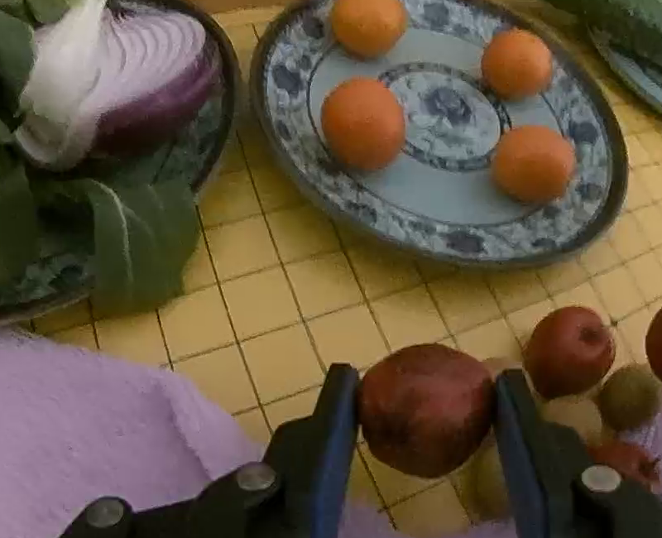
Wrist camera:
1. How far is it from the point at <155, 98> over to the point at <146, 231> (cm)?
Around 4cm
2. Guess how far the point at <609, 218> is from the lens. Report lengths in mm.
Around 187mm
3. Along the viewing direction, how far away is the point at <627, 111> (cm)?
Around 26cm
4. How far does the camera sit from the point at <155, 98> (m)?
Around 0.14m
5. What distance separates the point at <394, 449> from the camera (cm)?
Around 11cm
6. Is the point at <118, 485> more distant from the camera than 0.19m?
No
